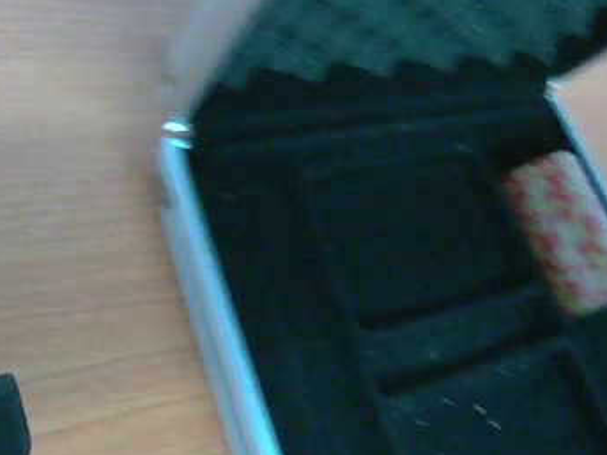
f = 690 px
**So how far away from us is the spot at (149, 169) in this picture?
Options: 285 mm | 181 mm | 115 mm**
285 mm

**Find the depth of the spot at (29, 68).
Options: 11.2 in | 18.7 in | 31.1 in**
11.2 in

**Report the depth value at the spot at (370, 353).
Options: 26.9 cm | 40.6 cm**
26.9 cm

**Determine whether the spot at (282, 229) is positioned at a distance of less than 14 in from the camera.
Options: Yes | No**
Yes

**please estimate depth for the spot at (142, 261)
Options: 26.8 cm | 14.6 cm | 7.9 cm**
26.8 cm

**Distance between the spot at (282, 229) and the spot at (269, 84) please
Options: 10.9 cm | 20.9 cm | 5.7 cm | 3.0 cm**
5.7 cm

